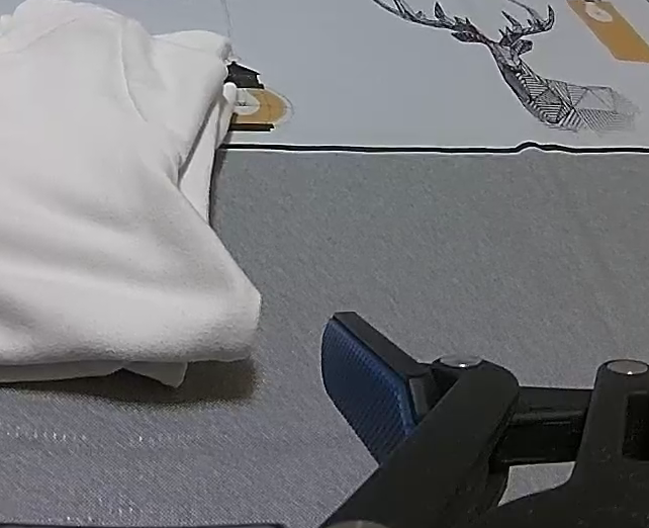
> Can you tell how far the spot at pixel <270, 310> is from the camera?
38.9 cm.
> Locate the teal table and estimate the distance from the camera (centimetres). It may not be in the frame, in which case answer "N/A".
N/A
> What's the depth of the grey bed sheet at <550, 255> in this frame? It may not be in the frame, in which case answer "N/A".
45.7 cm.
> Where in the image do you see a white garment, and how far from the camera (in centimetres)? It may not be in the frame, in which case answer "N/A".
<3, 194>, 34.2 cm
> How far from the camera would you say the spot at pixel <537, 34> is?
66.2 cm.
